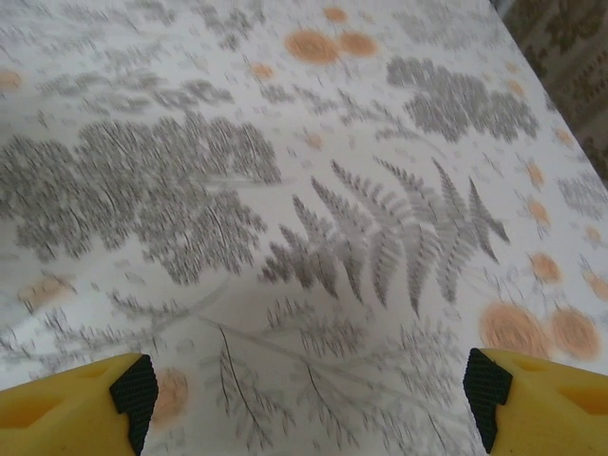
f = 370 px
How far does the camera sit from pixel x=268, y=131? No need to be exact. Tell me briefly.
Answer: The depth of pixel x=268, y=131 is 227 mm.
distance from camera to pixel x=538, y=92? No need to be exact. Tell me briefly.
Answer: The photo places pixel x=538, y=92 at a depth of 321 mm.
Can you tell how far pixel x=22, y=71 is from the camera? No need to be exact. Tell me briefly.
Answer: Judging by eye, pixel x=22, y=71 is 208 mm from the camera.
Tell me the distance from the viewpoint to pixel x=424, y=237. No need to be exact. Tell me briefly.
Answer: The z-distance from the camera to pixel x=424, y=237 is 215 mm.
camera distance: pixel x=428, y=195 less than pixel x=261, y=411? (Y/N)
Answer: N.
